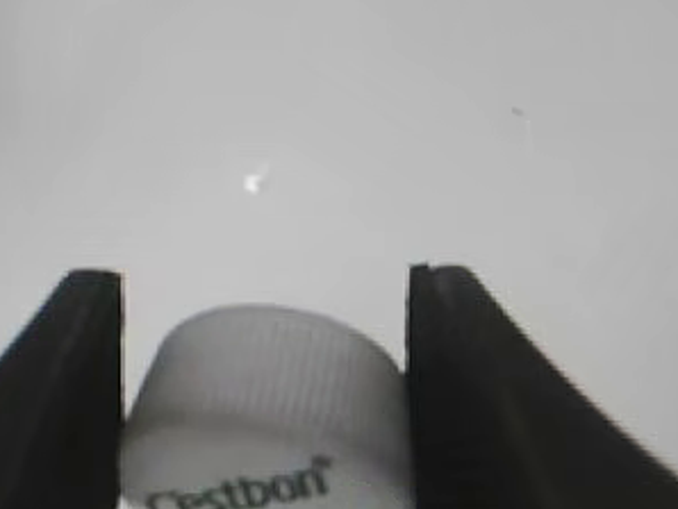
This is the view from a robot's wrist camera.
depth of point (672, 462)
0.275 metres
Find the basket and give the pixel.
I can't find the basket in this picture.
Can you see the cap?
yes
